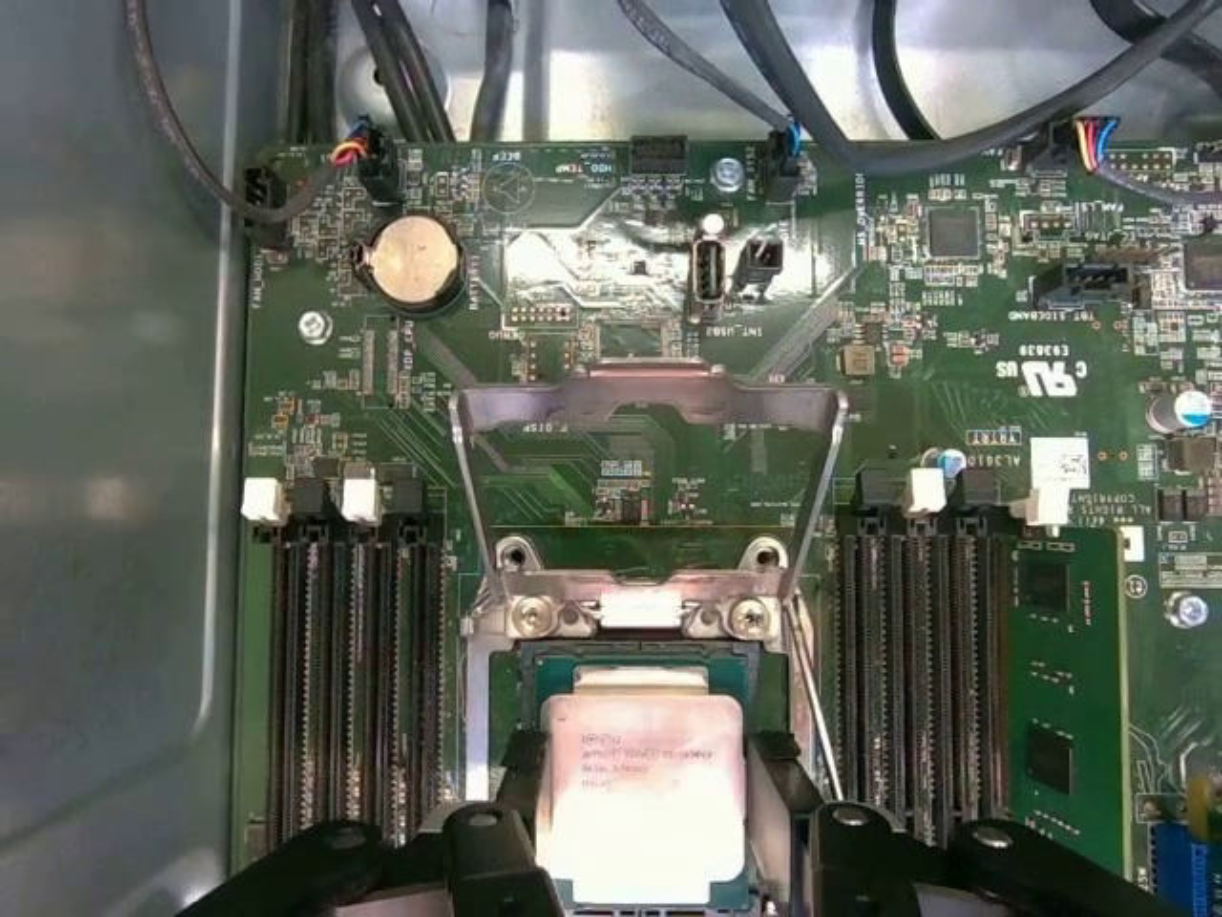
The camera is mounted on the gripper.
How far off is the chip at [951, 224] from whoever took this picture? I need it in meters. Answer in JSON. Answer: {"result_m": 0.172}
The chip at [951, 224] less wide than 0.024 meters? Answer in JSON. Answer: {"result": true}
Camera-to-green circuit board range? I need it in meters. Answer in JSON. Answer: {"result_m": 0.172}
